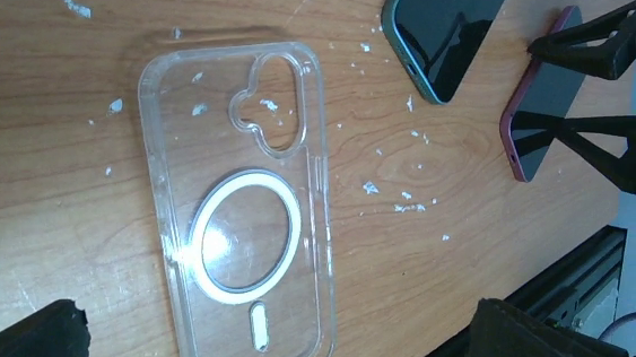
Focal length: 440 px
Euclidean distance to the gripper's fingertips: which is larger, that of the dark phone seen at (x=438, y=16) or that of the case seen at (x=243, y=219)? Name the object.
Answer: The dark phone
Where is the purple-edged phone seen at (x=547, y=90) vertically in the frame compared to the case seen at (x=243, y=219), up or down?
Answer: Up
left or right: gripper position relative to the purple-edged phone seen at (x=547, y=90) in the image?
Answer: Left
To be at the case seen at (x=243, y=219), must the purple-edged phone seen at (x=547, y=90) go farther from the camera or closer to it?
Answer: Closer
